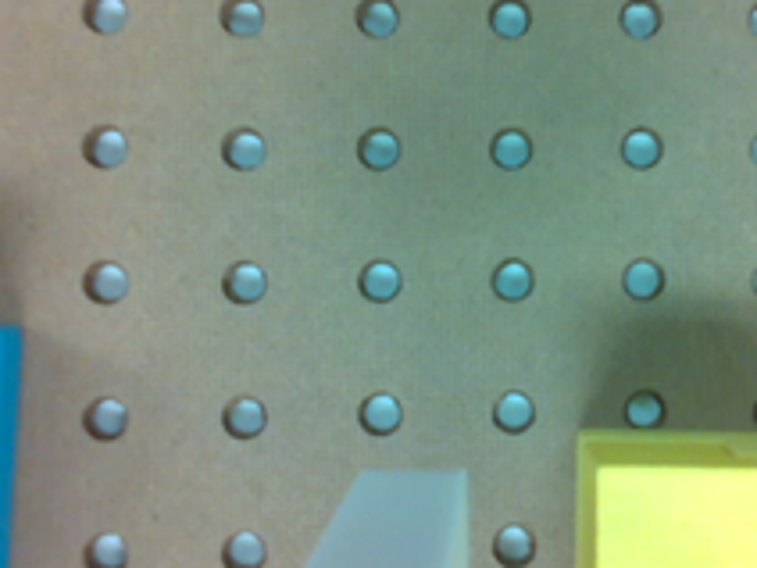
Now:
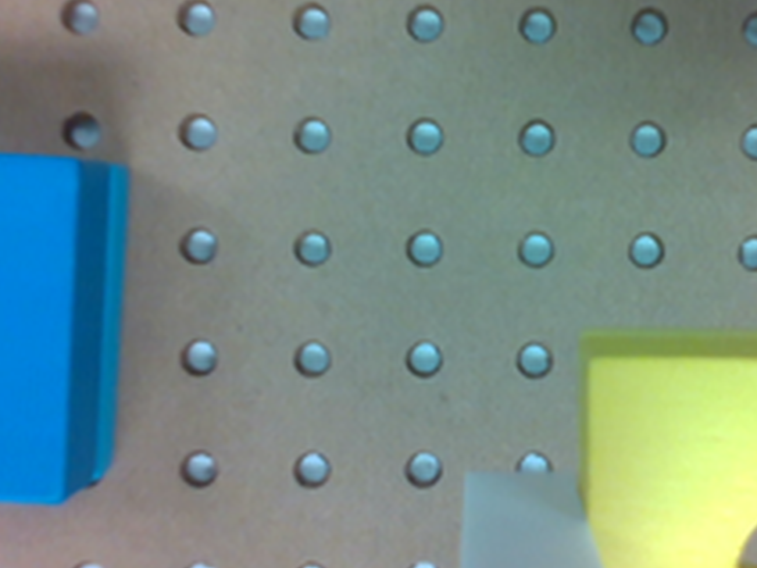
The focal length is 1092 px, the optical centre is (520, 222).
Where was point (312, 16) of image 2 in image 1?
[245, 142]
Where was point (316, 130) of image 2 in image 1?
[249, 276]
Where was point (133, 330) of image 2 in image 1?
[27, 523]
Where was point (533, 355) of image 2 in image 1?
[512, 540]
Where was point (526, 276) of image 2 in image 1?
[502, 444]
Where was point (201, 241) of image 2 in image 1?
[109, 412]
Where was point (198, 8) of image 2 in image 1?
[108, 136]
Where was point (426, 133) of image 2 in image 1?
[381, 277]
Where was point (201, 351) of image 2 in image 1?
[109, 546]
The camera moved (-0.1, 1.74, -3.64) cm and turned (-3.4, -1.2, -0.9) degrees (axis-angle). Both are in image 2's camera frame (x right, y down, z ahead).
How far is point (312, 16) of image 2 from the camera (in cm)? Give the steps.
Match in image 1: (245, 142)
Lens distortion: small
Without the rotation = (245, 142) rotated by (3.4, 1.2, 0.9) degrees = (269, 73)
Disparity in y = 73 - 16 = 57 px
Pixels from centre = 73 - 222 = -149 px
Depth = (focal length · move down - pixels from centre · move ahead) / disparity = (1092 · 1.74 - (-149) · (-3.64)) / 57 = (1900.08 - 542.36) / 57 = 1357.72 / 57 = 23.8 cm
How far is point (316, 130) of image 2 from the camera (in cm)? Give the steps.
Match in image 1: (249, 276)
Lens distortion: small
Without the rotation = (249, 276) rotated by (3.4, 1.2, 0.9) degrees = (273, 207)
Disparity in y = 207 - 130 = 77 px
Pixels from centre = 207 - 222 = -15 px
Depth = (focal length · move down - pixels from centre · move ahead) / disparity = (1092 · 1.74 - (-15) · (-3.64)) / 77 = (1900.08 - 54.6) / 77 = 1845.48 / 77 = 24.0 cm
